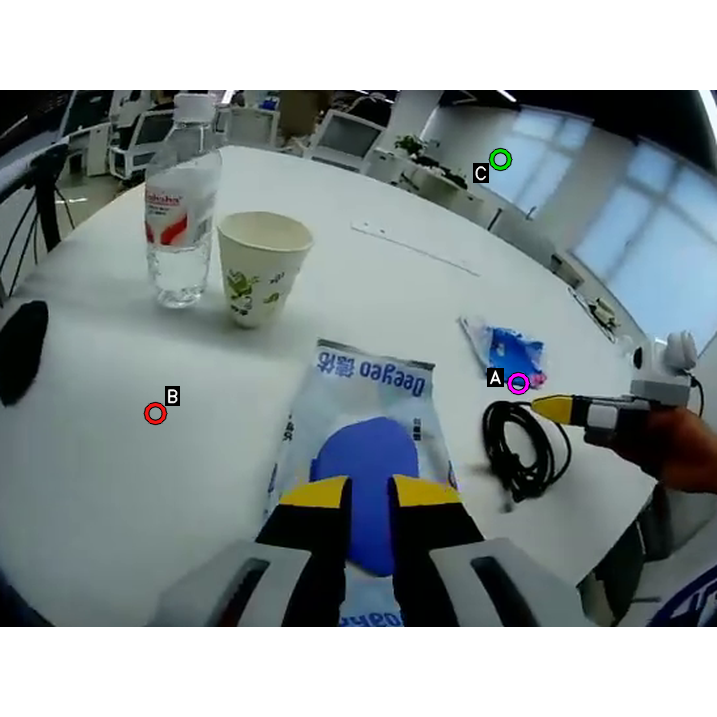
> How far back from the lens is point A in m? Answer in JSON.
{"result_m": 0.318}
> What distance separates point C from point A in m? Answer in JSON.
{"result_m": 4.488}
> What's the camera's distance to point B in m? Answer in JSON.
{"result_m": 0.144}
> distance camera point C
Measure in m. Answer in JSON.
{"result_m": 2.984}
